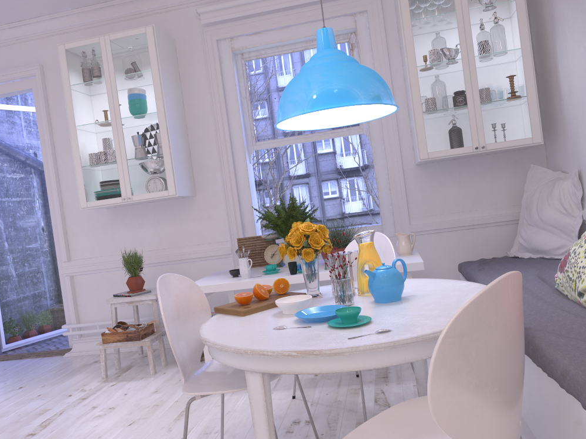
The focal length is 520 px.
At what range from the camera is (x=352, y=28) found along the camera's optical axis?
4082 millimetres

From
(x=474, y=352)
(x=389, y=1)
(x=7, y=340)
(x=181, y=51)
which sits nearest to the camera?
(x=474, y=352)

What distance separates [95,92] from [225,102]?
101 cm

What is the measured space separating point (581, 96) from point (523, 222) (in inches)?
38.1

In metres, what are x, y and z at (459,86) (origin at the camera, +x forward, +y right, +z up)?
(3.56, 1.14, 0.91)

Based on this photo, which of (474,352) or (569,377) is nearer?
(474,352)

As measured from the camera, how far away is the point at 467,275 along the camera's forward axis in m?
3.40

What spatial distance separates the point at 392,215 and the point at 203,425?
2197 mm

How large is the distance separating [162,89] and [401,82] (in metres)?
1.82

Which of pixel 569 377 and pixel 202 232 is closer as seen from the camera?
pixel 569 377

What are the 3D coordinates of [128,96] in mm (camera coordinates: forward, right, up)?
(3973, -1259, 945)

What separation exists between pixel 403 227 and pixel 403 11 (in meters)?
1.57

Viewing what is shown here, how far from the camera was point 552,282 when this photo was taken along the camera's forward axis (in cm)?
265

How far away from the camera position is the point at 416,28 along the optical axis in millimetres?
3587

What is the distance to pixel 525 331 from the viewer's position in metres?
1.90

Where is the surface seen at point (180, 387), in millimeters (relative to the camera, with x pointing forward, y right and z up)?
(3278, -708, -1063)

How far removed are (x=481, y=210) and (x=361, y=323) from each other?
8.57 ft

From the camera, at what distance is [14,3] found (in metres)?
4.12

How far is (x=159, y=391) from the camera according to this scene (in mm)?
3263

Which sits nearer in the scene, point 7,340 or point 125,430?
point 125,430

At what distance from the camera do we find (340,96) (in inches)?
82.7

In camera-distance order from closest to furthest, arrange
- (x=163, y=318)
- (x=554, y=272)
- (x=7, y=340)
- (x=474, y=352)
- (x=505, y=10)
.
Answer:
(x=474, y=352) → (x=163, y=318) → (x=554, y=272) → (x=505, y=10) → (x=7, y=340)

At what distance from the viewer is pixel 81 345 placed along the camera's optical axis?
15.0 ft
